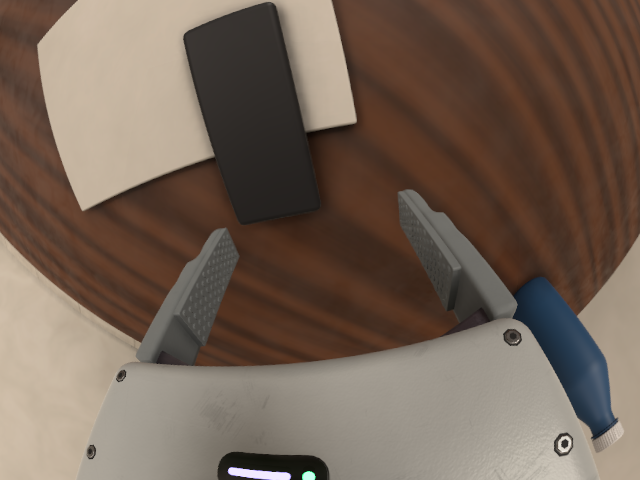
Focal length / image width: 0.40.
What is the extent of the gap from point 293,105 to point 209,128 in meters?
0.053

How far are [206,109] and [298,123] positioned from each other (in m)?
0.057

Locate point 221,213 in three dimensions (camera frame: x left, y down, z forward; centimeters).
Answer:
(7.6, -2.0, 18.4)

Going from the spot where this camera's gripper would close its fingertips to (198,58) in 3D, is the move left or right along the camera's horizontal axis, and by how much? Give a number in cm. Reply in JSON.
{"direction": "left", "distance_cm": 6.7}

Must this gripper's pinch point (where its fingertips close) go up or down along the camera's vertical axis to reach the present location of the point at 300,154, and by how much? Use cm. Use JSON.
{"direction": "up", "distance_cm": 4.3}

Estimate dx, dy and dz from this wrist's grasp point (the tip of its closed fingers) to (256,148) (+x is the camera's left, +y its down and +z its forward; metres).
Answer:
(0.034, -0.046, -0.004)

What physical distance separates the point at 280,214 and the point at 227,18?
0.430 feet

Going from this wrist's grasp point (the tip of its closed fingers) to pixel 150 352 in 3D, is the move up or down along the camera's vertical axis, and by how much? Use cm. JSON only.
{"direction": "down", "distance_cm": 4.8}

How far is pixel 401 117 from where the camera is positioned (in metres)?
0.149

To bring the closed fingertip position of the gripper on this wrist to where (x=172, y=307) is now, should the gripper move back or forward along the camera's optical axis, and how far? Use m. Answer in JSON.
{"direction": "back", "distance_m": 0.058}

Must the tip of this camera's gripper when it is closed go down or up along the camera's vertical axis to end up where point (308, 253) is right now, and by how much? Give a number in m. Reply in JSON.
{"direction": "down", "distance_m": 0.019}

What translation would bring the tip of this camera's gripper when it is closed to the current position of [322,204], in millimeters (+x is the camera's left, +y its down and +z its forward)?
(-6, -17, 36)

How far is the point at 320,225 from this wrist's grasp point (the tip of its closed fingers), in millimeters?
45

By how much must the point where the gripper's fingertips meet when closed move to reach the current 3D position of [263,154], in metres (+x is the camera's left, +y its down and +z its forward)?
(0.030, -0.043, -0.001)

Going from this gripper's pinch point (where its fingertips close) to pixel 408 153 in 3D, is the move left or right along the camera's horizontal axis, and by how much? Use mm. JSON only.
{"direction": "right", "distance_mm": 65}

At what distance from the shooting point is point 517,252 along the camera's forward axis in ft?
0.683

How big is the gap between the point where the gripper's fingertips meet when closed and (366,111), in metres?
0.082

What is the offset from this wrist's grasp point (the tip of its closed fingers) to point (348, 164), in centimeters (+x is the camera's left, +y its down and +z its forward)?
(-2.4, -4.3, 2.1)

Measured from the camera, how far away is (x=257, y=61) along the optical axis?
11.5 cm

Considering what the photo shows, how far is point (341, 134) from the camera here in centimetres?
15.6
